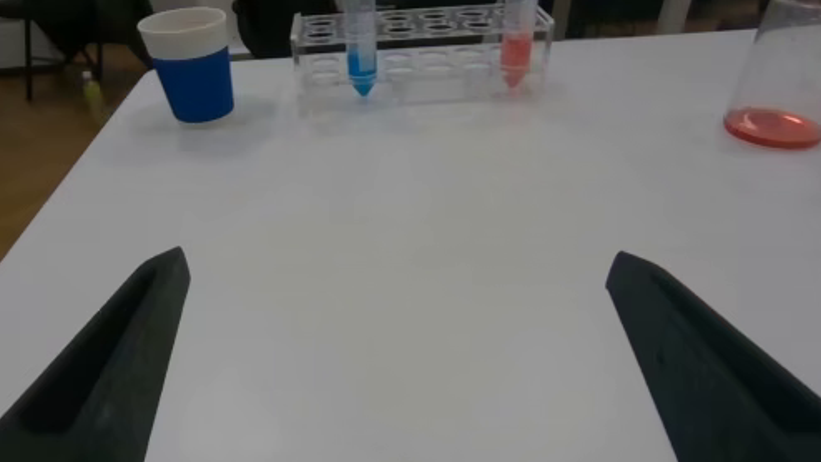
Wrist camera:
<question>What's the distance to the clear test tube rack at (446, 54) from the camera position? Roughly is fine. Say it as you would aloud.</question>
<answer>Fifty-eight centimetres</answer>
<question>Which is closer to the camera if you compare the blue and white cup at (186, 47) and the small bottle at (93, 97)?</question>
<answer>The blue and white cup</answer>
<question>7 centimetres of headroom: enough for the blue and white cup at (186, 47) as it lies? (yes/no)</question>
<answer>No</answer>
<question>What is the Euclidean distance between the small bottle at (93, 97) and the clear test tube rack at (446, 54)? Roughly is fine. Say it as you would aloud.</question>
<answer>Two hundred two centimetres</answer>
